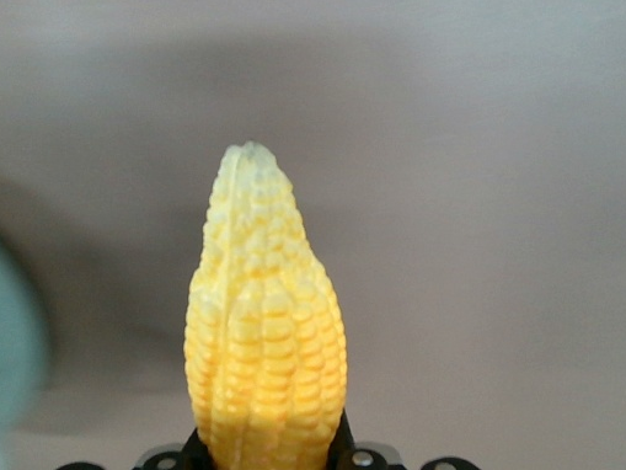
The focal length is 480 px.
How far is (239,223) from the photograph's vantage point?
118mm

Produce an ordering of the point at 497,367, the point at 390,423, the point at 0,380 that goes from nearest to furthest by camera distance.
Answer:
the point at 0,380
the point at 497,367
the point at 390,423

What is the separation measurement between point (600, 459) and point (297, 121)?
1.199 ft

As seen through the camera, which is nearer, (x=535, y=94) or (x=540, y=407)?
(x=535, y=94)

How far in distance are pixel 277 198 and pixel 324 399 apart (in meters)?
0.05

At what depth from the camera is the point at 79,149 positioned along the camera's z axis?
1.095 feet

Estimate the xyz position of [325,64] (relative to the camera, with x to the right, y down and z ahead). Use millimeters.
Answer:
(8, -105, 294)

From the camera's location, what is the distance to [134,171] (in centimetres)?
33.6

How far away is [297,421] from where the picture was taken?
115 mm

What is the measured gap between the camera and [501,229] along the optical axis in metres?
0.32

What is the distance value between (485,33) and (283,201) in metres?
0.22

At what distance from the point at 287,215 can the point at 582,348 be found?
318 mm

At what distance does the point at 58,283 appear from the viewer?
379 millimetres

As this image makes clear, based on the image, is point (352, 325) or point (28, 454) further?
point (28, 454)

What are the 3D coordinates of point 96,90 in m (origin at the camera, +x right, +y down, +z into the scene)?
(-0.144, -0.096, 0.316)

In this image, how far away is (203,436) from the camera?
124 mm

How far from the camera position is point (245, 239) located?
11.6cm

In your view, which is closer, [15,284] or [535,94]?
[535,94]

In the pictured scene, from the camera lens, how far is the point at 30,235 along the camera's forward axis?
36.4 centimetres

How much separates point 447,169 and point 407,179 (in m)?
0.03

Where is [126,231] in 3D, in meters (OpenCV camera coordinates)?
(-0.140, -0.002, 0.355)

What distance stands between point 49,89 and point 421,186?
258 millimetres

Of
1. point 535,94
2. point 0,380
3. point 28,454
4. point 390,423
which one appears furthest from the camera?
point 28,454
